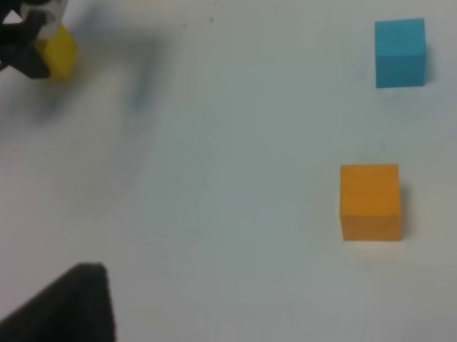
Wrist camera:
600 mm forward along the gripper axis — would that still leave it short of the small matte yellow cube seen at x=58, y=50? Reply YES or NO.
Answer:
NO.
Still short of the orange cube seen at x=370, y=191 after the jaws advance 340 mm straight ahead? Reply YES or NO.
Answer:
NO.
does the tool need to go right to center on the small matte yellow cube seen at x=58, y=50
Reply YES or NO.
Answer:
NO.
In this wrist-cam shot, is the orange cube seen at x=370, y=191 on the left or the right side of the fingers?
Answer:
right
